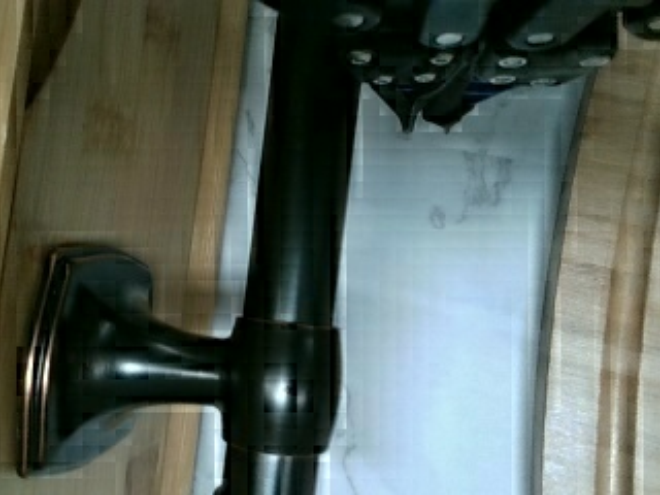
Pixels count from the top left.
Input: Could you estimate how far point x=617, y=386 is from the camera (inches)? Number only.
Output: 7.3
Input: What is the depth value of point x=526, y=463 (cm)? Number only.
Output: 20.6
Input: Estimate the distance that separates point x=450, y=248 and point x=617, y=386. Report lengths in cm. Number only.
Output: 6.4
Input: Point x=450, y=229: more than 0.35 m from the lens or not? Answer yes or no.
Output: No.
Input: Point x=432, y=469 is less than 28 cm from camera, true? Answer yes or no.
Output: Yes.
